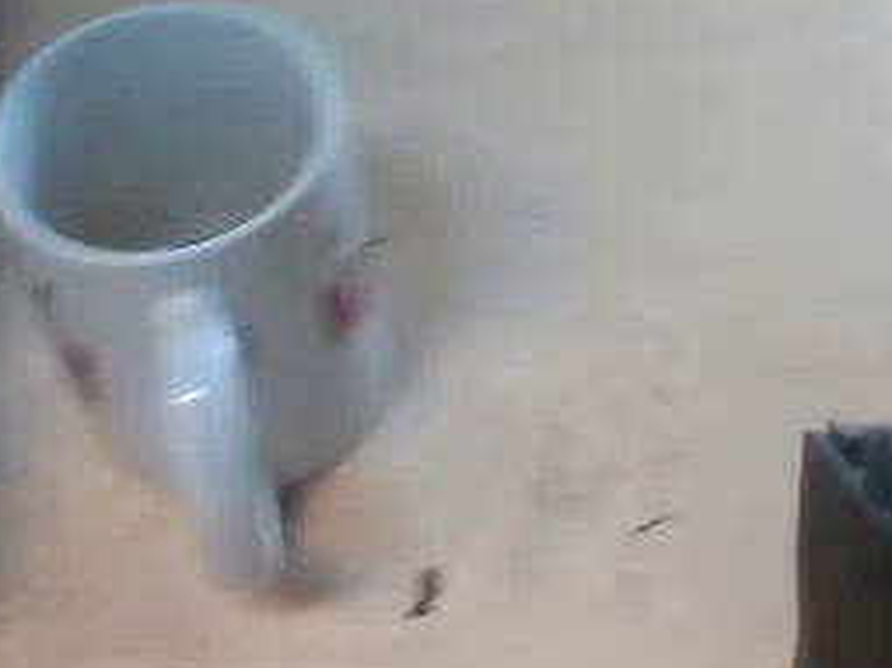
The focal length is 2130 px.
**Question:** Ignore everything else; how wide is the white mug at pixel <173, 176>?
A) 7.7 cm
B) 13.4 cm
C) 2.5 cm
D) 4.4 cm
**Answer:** A

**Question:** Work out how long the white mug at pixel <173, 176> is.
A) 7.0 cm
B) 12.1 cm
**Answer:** B

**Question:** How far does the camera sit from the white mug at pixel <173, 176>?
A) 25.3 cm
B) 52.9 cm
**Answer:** B

